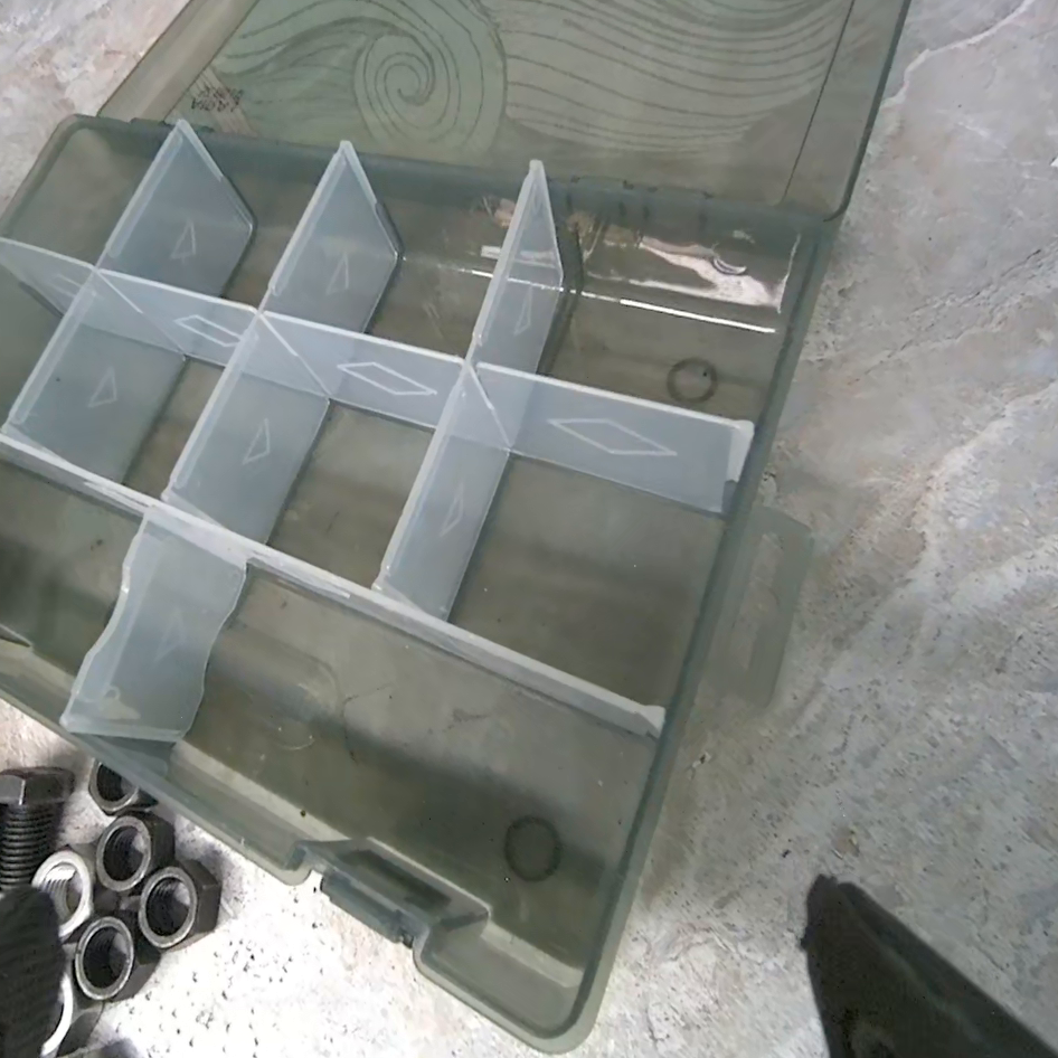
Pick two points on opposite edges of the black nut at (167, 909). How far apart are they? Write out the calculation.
Physical span ≈ 2.6 cm
Edges: (138, 924), (220, 883)
Apparent span = √((220 - 138)² + (924 - 883)²) = 92 px
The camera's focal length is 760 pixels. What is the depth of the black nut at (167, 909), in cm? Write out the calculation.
Distance from the camera = focal length × physical span / apparent span = 760 × 2.6 / 92 = 21.5 cm
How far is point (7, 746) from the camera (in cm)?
27.4
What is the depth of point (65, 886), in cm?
24.3
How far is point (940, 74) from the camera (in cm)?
25.8
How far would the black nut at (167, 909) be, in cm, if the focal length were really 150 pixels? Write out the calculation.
Distance from the camera = focal length × physical span / apparent span = 150 × 2.6 / 92 = 4.2 cm
